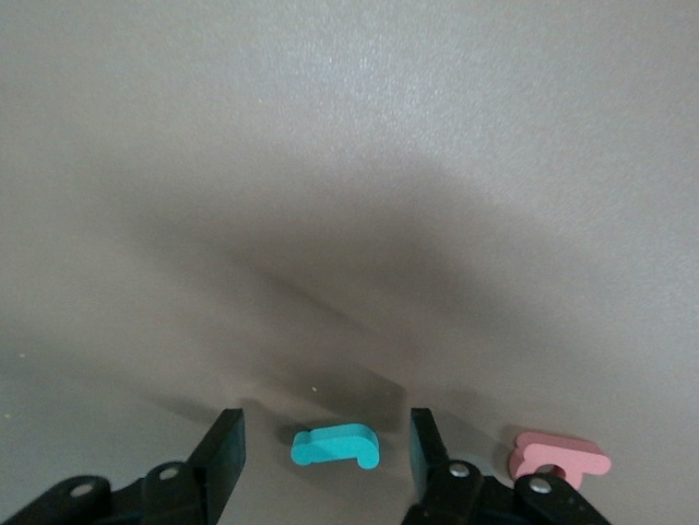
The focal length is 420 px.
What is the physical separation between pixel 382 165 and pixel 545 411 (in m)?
0.110

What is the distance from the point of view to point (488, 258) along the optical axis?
145 mm

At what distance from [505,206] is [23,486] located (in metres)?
0.225

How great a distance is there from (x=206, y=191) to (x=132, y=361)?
0.240 feet

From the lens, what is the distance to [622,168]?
0.445ft

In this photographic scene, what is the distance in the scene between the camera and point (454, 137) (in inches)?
5.36

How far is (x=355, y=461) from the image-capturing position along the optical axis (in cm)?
16.8

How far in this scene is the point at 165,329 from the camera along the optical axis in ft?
0.519

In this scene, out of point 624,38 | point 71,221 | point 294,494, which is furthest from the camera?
point 294,494

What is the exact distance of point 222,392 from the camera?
163 millimetres

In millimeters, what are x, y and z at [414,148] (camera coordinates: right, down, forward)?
(20, -39, 138)

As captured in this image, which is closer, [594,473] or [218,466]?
[218,466]

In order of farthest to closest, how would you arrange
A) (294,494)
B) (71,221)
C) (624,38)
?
1. (294,494)
2. (71,221)
3. (624,38)

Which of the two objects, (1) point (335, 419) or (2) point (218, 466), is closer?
(2) point (218, 466)

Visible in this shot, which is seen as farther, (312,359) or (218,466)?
(312,359)

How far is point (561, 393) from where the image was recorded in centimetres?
15.6

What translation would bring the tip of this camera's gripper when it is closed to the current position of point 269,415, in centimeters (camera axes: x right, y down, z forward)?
(-2.2, -0.5, 0.0)

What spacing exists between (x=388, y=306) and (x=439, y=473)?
0.189 ft

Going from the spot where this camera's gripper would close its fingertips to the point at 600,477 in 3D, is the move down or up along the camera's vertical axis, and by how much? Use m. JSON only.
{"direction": "down", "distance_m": 0.020}

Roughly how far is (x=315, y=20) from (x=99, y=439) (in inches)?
7.00

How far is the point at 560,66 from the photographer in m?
0.129

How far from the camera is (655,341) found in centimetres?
15.0

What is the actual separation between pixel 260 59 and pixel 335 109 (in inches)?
1.12

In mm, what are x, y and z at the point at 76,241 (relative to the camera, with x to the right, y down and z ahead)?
(-100, -9, 151)

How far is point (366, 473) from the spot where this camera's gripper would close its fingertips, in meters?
0.026

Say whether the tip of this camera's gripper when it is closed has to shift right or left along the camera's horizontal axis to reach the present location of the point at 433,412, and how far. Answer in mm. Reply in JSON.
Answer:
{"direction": "right", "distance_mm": 41}

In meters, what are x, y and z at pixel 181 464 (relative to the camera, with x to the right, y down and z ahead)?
(-0.047, 0.054, 0.116)
